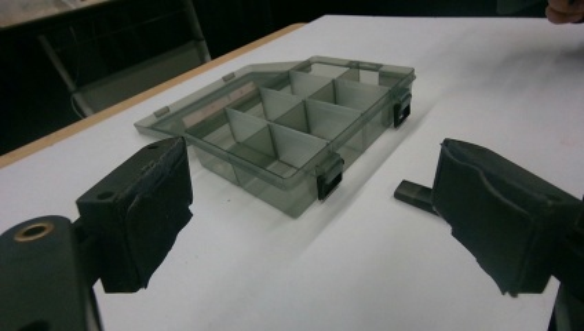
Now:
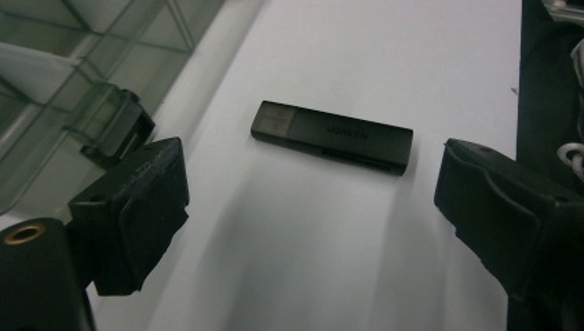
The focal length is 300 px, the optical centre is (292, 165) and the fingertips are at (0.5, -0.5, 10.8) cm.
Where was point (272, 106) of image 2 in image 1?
[408, 183]
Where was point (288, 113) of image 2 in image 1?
[417, 188]
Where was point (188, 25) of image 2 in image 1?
[366, 138]
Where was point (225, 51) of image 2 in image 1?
[382, 155]
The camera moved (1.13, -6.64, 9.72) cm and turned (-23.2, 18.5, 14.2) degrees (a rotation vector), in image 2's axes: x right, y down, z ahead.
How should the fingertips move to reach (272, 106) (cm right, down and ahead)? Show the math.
In image 1: (408, 183)
Lens distortion: small
Corrected for the turn = (408, 183) rotated by (23.2, -18.5, -14.2) degrees = (295, 42)
Shift in y = 42 - 106 = -64 px
Pixels from centre = 42 - 165 = -123 px
Depth = (focal length * move down - pixels from centre * move ahead) / shift = (300 * (-6.64) - (-123) * 9.72) / (-64) = (-1992 - (-1195.56)) / (-64) = -796.44 / (-64) = 12.4 cm
Right of the camera = (x - centre x) * depth / focal length = (272 - 292) * 12.4 / 300 = -0.8 cm
Down from the camera = (y - centre y) * depth / focal length = (106 - 165) * 12.4 / 300 = -2.4 cm
Offset = (right, down, depth) - fingertips = (-0.8, -2.4, 12.4) - (0.5, -0.5, 10.8) = (-1.3, -1.9, 1.6) cm
Would closing now pinch that exact spot? no
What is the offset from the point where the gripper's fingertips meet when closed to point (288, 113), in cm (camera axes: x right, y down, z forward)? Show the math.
In image 1: (417, 188)
Lens distortion: small
Corrected for the turn = (417, 188) rotated by (23.2, -18.5, -14.2) degrees = (304, 46)
Shift in y = 46 - 113 = -67 px
Pixels from centre = 46 - 165 = -119 px
Depth = (focal length * move down - pixels from centre * move ahead) / shift = (300 * (-6.64) - (-119) * 9.72) / (-67) = (-1992 - (-1156.68)) / (-67) = -835.32 / (-67) = 12.5 cm
Right of the camera = (x - centre x) * depth / focal length = (288 - 292) * 12.5 / 300 = -0.2 cm
Down from the camera = (y - centre y) * depth / focal length = (113 - 165) * 12.5 / 300 = -2.2 cm
Offset = (right, down, depth) - fingertips = (-0.2, -2.2, 12.5) - (0.5, -0.5, 10.8) = (-0.7, -1.7, 1.7) cm
Would closing now pinch that exact spot? no
